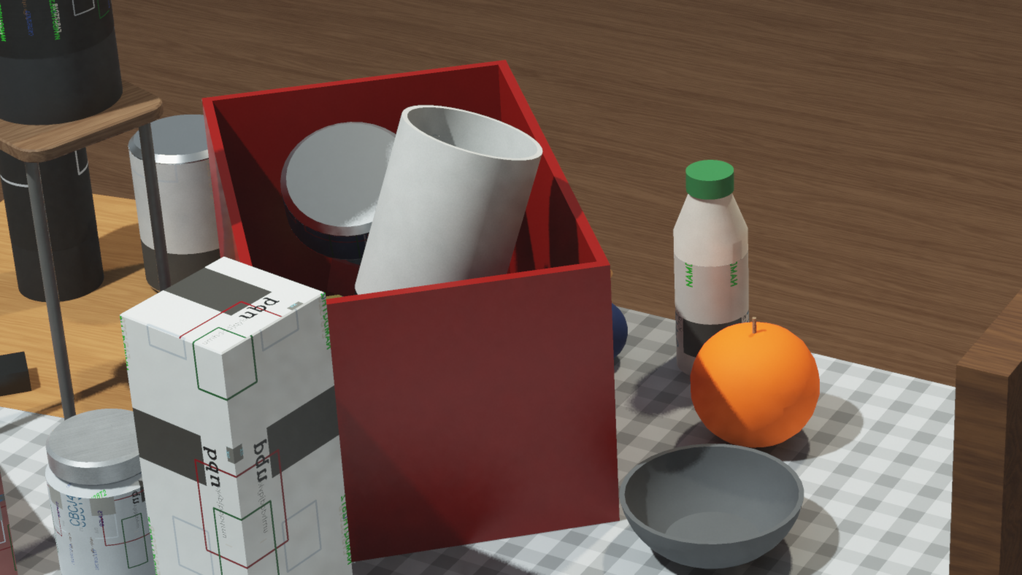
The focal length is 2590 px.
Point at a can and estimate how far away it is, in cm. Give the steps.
Position in the image: (336, 187)
Opposite edges: (312, 249), (347, 123)
Apparent size = sqrt((347 - 312)^2 + (249 - 123)^2) = 131 px
True size ≈ 8.3 cm
Distance from the camera = focal length * true size / apparent size = 2590 * 8.3 / 131 = 164.1 cm
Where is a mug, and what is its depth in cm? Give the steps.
Position in the image: (448, 200)
Opposite edges: (380, 194), (518, 231)
Apparent size = sqrt((518 - 380)^2 + (231 - 194)^2) = 143 px
True size ≈ 8.2 cm
Distance from the camera = focal length * true size / apparent size = 2590 * 8.2 / 143 = 148.5 cm
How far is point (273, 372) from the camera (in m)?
1.320
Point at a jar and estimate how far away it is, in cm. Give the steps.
Position in the image: (98, 495)
Opposite edges: (50, 502), (143, 489)
Apparent size = sqrt((143 - 50)^2 + (502 - 489)^2) = 94 px
True size ≈ 5.3 cm
Distance from the camera = focal length * true size / apparent size = 2590 * 5.3 / 94 = 146.0 cm
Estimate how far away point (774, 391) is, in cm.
154.1
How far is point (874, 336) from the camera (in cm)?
299.8
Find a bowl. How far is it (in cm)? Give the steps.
Position in the image: (712, 503)
Opposite edges: (622, 506), (801, 506)
Apparent size = 801 - 622 = 179 px
True size ≈ 10.2 cm
Distance from the camera = focal length * true size / apparent size = 2590 * 10.2 / 179 = 147.6 cm
